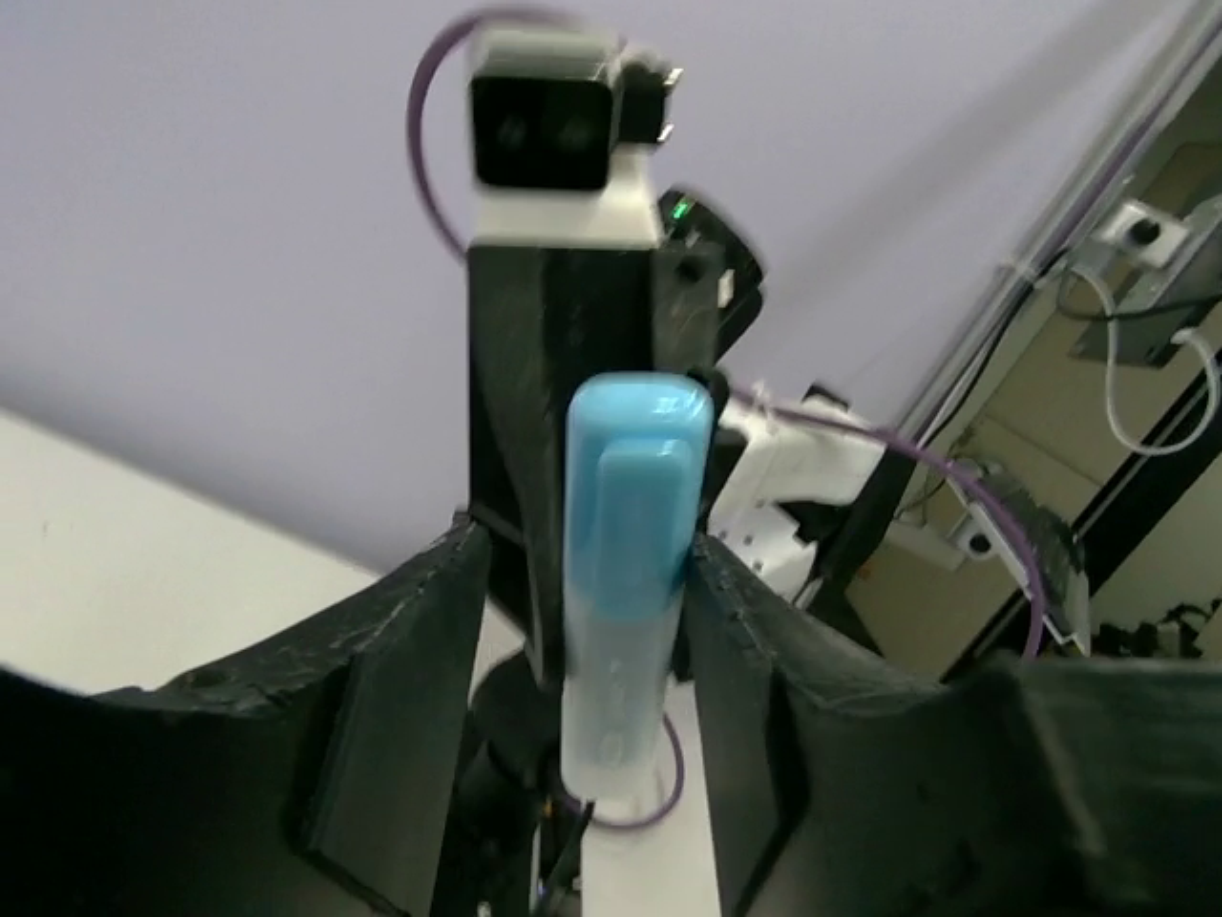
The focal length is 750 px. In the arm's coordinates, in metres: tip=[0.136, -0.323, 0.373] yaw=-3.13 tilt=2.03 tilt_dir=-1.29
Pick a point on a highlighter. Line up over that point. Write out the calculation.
Highlighter: pixel (638, 425)
Spot straight below the gripper: (561, 581)
Gap right in the image ≈ -0.005 m (measured parallel to the ground, though from here the point appears right of the landing spot)
Gap up in the image ≈ -0.019 m (measured parallel to the ground, though from here the point appears above the landing spot)
Image right, in the arm's axes = (cos(yaw), sin(yaw)) = (cos(-3.13), sin(-3.13)) = (-1.000, -0.012)
Image up, in the arm's axes = (-sin(yaw), cos(yaw)) = (0.012, -1.000)
Move = gap right × image right + gap up × image up = -0.005 × (-1.000, -0.012) + (-0.019) × (0.012, -1.000) = (0.005, 0.019) m
Goal = tip + move = (0.136, -0.323) + (0.005, 0.019) = (0.141, -0.304) m
Distance to move = √(0.005² + 0.019²) = 0.01965 m
Already lined up (within 0.02 m)? 0.01965 < 0.02, so yes
